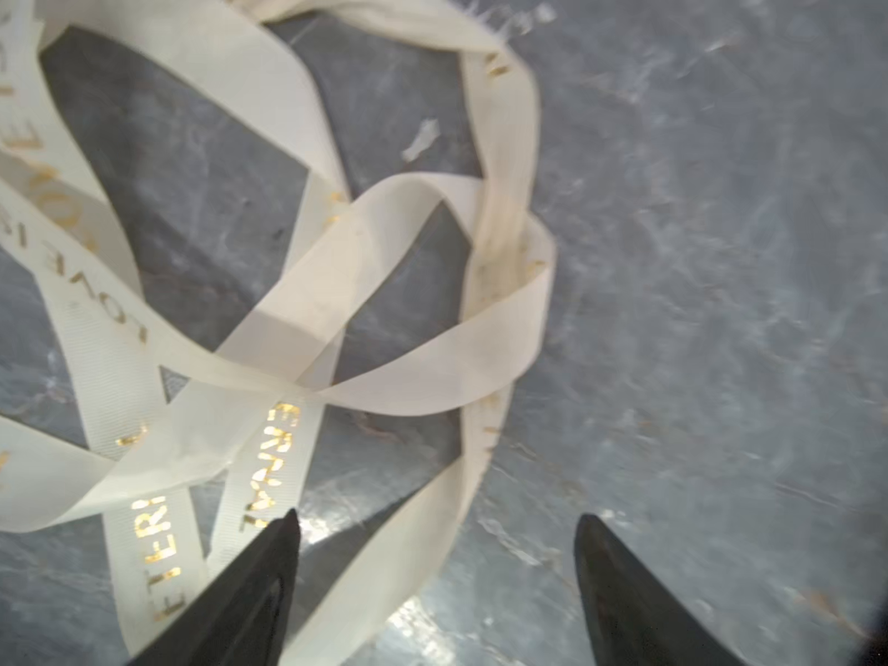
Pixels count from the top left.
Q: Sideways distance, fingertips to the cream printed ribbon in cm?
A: Probably 6.6 cm to the left.
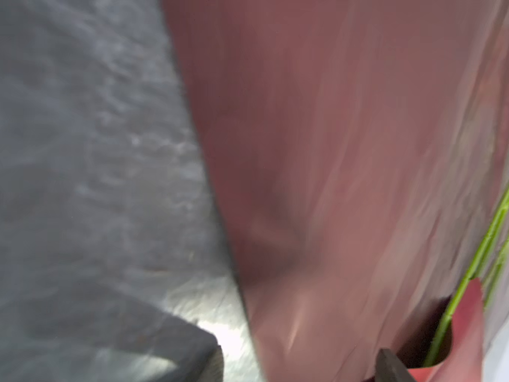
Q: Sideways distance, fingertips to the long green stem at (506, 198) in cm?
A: Probably 23.2 cm to the right.
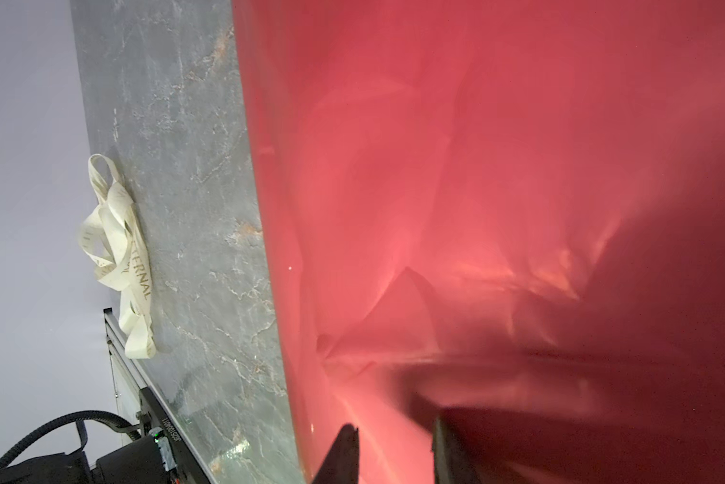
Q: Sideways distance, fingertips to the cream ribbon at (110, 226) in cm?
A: Probably 32.5 cm to the left.
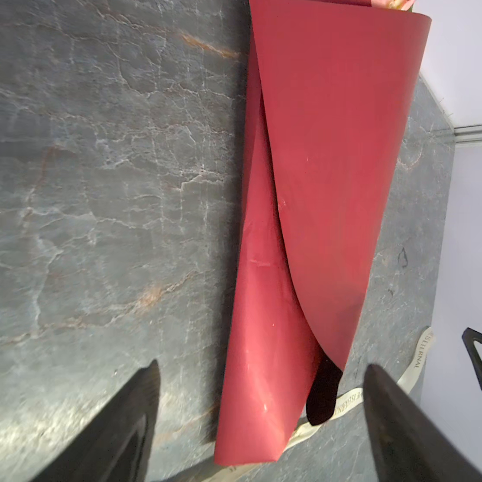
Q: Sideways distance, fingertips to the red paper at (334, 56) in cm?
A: Probably 6.7 cm to the right.
